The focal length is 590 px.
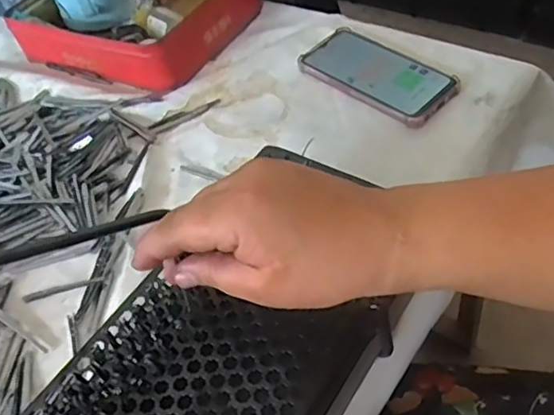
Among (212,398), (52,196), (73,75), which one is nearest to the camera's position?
(212,398)

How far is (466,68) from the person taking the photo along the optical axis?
1.949 feet

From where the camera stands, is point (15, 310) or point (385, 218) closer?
point (385, 218)

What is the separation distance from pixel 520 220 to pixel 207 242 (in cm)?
15.6

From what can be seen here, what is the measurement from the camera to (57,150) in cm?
58.2

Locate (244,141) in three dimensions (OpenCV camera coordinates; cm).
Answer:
(-3.0, -6.4, 57.5)

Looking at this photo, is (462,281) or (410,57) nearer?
(462,281)

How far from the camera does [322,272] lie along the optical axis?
28.5 cm

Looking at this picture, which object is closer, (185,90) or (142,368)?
(142,368)

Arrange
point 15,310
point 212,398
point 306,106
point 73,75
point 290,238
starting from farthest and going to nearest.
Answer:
point 73,75
point 306,106
point 15,310
point 212,398
point 290,238

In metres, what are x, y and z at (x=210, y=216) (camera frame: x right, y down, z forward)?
(-0.030, 0.004, 0.280)

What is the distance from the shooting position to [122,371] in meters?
0.350

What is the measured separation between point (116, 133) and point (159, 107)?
5.7 cm

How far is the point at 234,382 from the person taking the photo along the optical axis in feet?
1.106

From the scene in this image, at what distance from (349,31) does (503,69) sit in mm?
175

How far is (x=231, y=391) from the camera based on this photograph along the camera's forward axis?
0.334m

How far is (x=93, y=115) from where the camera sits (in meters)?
0.631

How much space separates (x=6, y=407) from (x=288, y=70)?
16.01 inches

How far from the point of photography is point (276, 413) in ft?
1.055

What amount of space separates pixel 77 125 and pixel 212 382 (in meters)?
0.379

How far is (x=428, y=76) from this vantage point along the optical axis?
0.573 m

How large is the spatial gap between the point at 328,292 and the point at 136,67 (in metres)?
0.449

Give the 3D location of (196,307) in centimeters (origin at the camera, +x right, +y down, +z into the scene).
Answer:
(-4.8, 6.1, 37.0)
